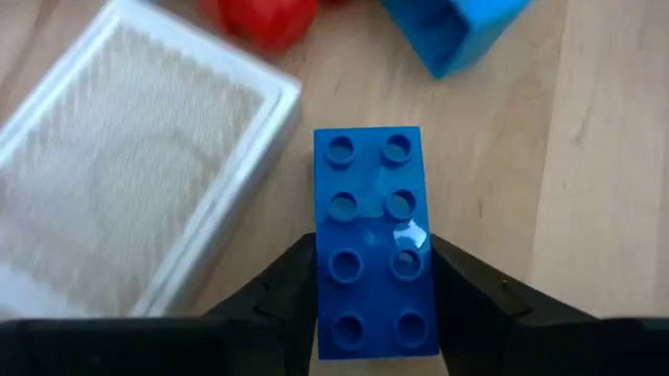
Q: Quick one: lateral offset from the jaws to the white card box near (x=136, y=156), in meters? Answer in JSON. Use signs: + is right.
A: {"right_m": -0.067}
Q: I want to point straight at the white card box. In my camera view, up or down? Answer in JSON.
A: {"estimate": "up"}
